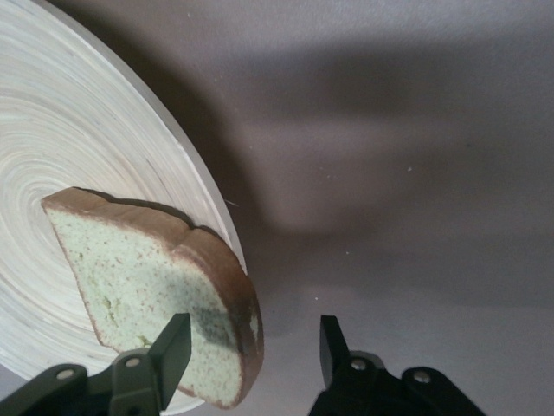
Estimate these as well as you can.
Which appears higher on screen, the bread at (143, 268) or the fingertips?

the bread at (143, 268)

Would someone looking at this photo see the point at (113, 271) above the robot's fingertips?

yes

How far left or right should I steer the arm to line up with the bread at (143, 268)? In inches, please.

left 2.3 in

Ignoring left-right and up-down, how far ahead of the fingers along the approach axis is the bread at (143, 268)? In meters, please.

0.008 m

